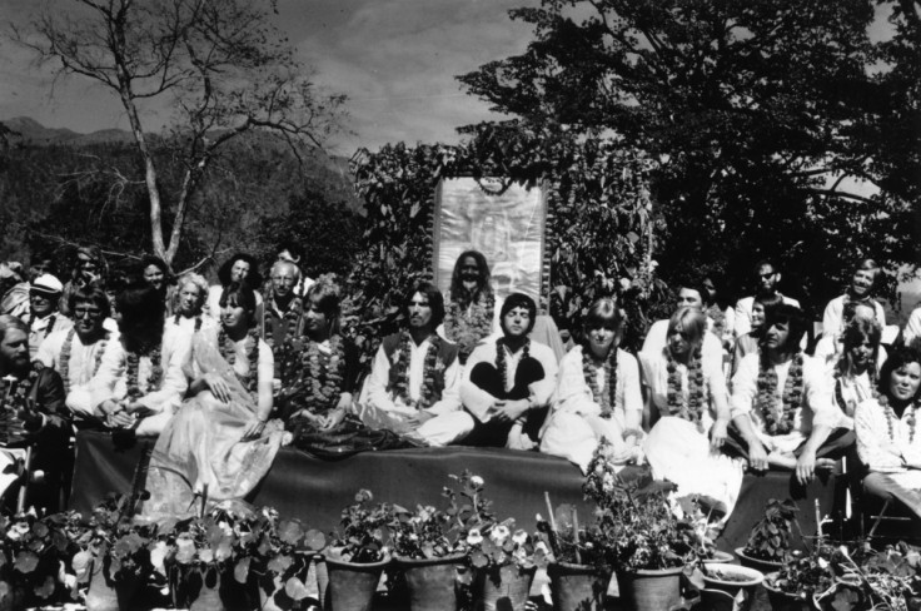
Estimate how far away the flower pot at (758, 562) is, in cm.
363.5
